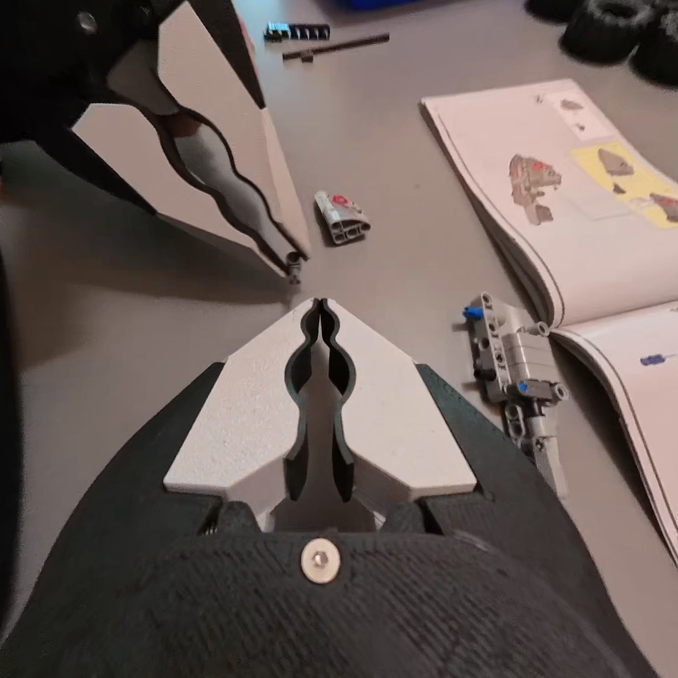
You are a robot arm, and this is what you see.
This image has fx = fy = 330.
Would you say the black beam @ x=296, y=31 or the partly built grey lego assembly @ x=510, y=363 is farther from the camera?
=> Looks like the black beam.
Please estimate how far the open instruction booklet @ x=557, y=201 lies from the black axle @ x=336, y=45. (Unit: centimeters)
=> roughly 22.3 centimeters
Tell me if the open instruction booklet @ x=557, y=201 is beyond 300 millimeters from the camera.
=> No.
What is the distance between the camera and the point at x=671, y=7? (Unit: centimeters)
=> That's 26.9 centimeters.
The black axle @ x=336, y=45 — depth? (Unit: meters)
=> The depth is 0.273 meters.
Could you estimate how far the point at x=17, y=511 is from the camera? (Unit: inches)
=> 5.3 inches from the camera.
